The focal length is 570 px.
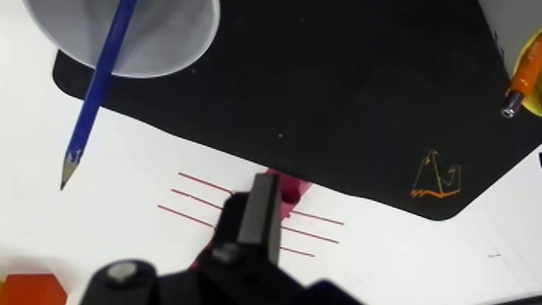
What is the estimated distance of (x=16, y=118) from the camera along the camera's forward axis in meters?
0.462

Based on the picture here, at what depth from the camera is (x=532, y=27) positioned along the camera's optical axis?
0.266 meters

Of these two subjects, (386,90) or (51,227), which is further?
(51,227)

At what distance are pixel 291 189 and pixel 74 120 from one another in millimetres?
186

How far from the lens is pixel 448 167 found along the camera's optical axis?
48.3 cm

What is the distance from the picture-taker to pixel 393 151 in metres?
0.470

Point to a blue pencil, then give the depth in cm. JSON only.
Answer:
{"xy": [118, 27], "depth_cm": 27.2}

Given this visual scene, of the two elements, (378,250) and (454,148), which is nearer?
(454,148)

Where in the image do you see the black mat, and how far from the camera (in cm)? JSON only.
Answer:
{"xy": [330, 34], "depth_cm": 38.6}

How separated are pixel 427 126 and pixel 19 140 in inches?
12.98

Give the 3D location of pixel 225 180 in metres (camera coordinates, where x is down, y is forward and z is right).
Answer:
(0.024, 0.510, -0.039)

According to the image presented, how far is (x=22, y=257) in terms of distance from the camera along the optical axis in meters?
0.609

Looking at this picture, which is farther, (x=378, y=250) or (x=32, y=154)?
(x=378, y=250)

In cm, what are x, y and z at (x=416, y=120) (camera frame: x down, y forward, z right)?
(-2.5, 44.3, 11.6)

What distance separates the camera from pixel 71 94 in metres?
0.440

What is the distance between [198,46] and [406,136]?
240mm

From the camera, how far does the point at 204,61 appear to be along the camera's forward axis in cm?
40.9

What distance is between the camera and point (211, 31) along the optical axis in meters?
0.266

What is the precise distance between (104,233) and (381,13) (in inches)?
13.94
